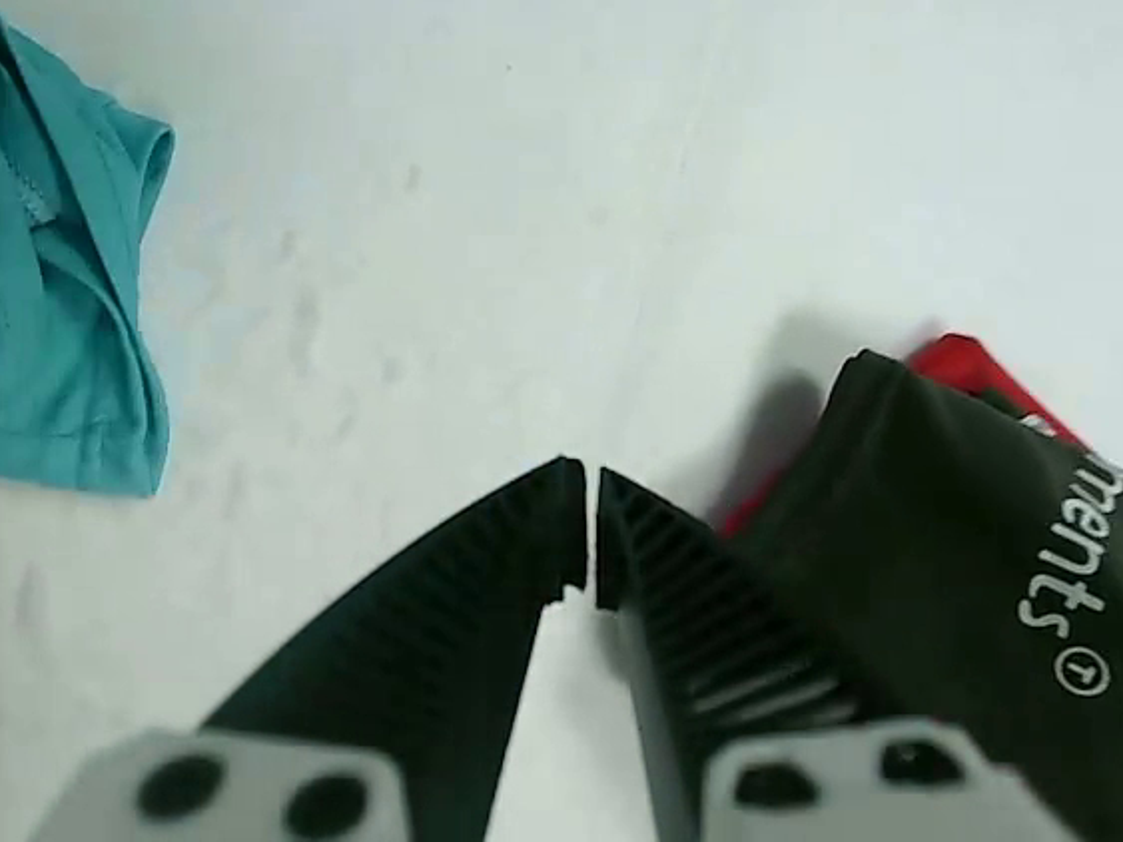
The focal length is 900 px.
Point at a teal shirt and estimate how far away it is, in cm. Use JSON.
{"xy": [70, 164], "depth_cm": 23.3}
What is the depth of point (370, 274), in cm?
28.7
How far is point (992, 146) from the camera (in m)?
0.344
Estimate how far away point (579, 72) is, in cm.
30.6
